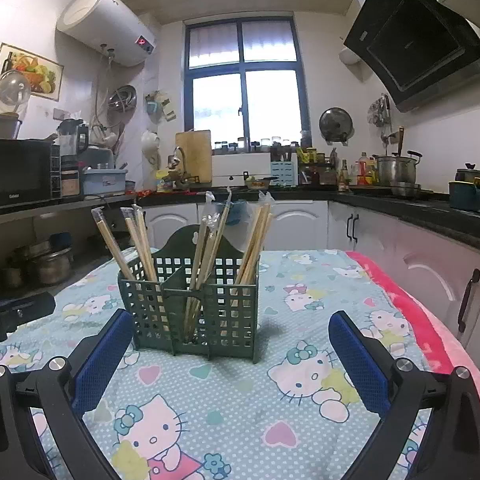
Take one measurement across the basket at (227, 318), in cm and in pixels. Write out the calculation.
Real size ≈ 17.5 cm
Edge pixels: (187, 225), (188, 353)
Apparent size = √((188 - 187)² + (353 - 225)²) = 128 px
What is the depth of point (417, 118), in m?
0.97
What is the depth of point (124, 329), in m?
0.10
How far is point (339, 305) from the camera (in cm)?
39.5
